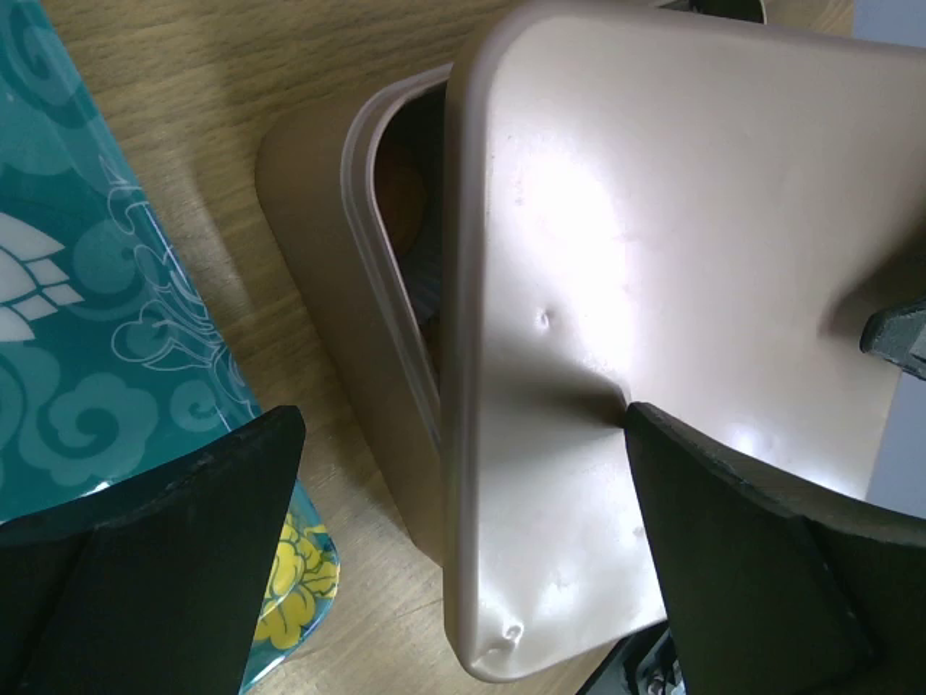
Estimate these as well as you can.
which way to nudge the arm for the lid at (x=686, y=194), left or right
right
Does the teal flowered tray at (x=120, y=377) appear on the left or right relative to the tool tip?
left
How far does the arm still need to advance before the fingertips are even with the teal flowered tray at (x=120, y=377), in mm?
6
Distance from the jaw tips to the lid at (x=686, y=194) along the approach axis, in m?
0.031
